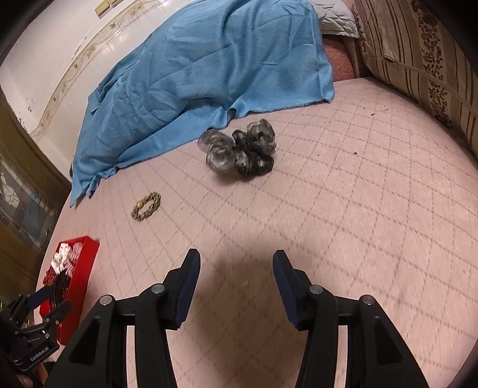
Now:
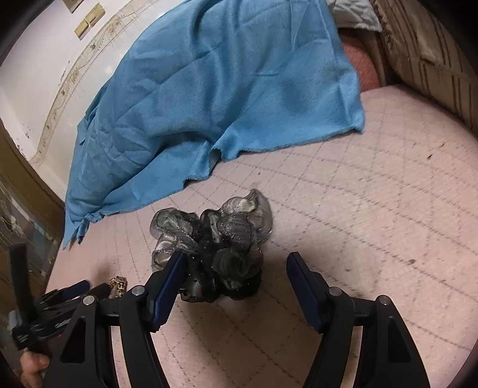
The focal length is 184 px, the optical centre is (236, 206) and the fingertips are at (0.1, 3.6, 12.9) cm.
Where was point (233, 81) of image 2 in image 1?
[246, 65]
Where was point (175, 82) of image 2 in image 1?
[205, 61]
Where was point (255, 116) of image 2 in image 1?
[259, 91]
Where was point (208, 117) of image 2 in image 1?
[225, 88]
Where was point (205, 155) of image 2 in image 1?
[222, 114]
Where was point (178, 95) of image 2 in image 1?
[207, 70]
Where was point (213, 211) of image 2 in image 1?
[240, 131]
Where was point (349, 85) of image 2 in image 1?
[325, 74]
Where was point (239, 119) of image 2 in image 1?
[246, 93]
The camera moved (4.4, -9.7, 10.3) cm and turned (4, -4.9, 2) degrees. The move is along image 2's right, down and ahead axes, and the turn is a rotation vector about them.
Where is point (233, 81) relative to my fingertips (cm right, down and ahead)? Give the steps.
Same point in image 1: (246, 65)
Lens distortion: too large to triangulate
Estimated depth ≈ 24.2 cm
Right of the camera ≈ -0.5 cm
Down from the camera ≈ -19.8 cm
From the fingertips = (right, down, depth) - fingertips = (-0.5, -19.8, 24.2) - (0.1, 3.6, 12.9) = (-0.6, -23.4, 11.3) cm
Would closing now pinch that exact spot? no
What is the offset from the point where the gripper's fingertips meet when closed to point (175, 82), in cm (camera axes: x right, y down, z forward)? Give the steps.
Same point in image 1: (205, 61)
Lens distortion: significant, but it mostly cancels in the depth
Corrected for the turn = (205, 61) rotated by (-4, 4.9, -2) degrees = (218, 83)
Disparity in x = 218 - 175 = 43 px
Pixels from centre = 218 - 236 = -18 px
Depth = (focal length × move right - pixels from centre × move ahead) / disparity = (184 × 4.4 - (-18) × 10.3) / 43 = (809.6 - (-185.4)) / 43 = 995 / 43 = 23.1 cm
Right of the camera ≈ -9.6 cm
Down from the camera ≈ -19.6 cm
From the fingertips = (right, down, depth) - fingertips = (-9.6, -19.6, 23.1) - (0.1, 3.6, 12.9) = (-9.7, -23.2, 10.2) cm
Would closing now pinch that exact spot? no
